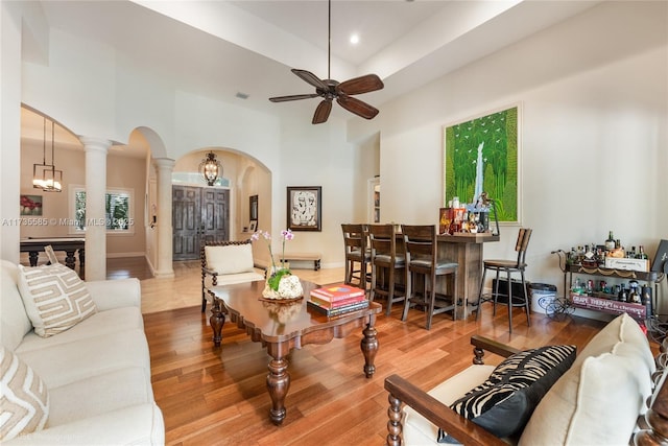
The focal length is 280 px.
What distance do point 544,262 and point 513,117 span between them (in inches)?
79.0

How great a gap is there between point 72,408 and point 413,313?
3106mm

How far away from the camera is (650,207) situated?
9.50 ft

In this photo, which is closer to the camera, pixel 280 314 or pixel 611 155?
pixel 280 314

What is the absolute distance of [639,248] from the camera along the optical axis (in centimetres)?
291

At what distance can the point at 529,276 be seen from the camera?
380 cm

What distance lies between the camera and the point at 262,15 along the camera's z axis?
4074 millimetres

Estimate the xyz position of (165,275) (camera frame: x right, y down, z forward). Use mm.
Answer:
(-3229, 1000, 5441)

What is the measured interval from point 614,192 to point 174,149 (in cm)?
647

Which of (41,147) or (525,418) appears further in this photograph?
(41,147)

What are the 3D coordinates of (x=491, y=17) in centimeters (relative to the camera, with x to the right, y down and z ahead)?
(191, -250, 346)

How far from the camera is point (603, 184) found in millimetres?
3188

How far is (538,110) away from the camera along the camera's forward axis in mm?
3723

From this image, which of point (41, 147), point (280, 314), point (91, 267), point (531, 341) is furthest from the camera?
point (41, 147)

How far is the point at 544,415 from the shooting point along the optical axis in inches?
25.6

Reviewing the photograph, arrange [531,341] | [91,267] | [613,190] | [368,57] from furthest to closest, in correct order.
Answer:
[368,57]
[91,267]
[613,190]
[531,341]

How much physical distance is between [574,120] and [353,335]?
3.64 metres

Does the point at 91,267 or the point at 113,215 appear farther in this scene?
the point at 113,215

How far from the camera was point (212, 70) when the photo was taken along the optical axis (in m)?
4.61

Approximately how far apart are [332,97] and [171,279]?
445 cm

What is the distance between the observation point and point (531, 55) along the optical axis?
3787 millimetres

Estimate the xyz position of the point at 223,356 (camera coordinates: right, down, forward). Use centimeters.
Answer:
(-89, 109, 231)

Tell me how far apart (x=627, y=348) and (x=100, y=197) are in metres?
5.44
